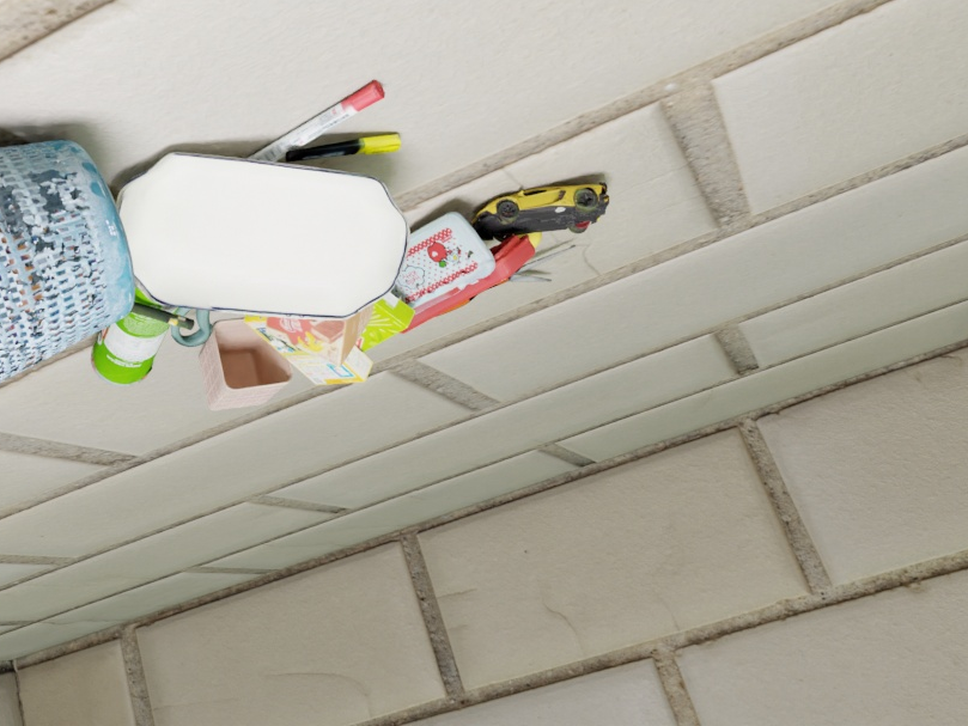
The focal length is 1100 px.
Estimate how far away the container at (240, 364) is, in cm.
137.0
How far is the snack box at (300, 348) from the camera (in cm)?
129.4
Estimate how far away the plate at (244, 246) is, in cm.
99.2
